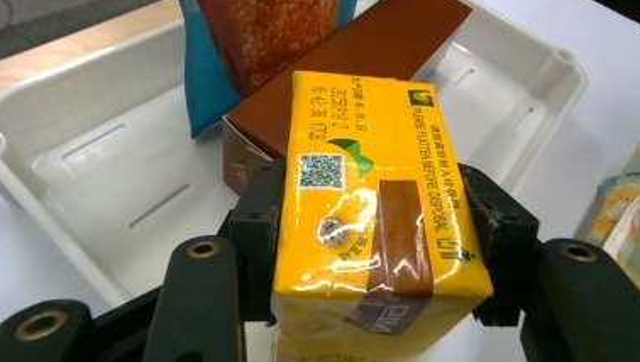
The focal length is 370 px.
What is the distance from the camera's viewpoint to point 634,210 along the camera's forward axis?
174mm

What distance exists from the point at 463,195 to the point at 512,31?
262 mm

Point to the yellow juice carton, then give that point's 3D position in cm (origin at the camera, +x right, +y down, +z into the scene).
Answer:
[368,219], at (1.0, 0.8, 7.3)

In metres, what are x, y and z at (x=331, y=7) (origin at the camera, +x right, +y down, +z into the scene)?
(0.006, -0.088, 0.186)

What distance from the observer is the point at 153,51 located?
204mm

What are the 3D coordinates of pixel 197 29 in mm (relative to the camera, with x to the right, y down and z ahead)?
(-52, -65, 158)

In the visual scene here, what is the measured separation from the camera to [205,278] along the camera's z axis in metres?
0.064

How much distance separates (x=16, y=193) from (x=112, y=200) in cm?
4.5

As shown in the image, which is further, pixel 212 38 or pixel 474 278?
pixel 212 38

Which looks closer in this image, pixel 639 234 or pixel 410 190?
pixel 410 190

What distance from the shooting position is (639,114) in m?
0.312

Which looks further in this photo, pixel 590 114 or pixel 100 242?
pixel 590 114

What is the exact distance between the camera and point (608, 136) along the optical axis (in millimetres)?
288

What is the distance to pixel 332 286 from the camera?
0.065m

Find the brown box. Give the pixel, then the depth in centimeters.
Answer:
(376, 49), 19.6 centimeters

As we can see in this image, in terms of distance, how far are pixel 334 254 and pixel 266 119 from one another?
0.317 feet

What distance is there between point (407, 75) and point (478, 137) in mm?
96

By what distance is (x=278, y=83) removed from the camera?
0.166 meters

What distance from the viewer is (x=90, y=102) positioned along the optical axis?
0.635 ft
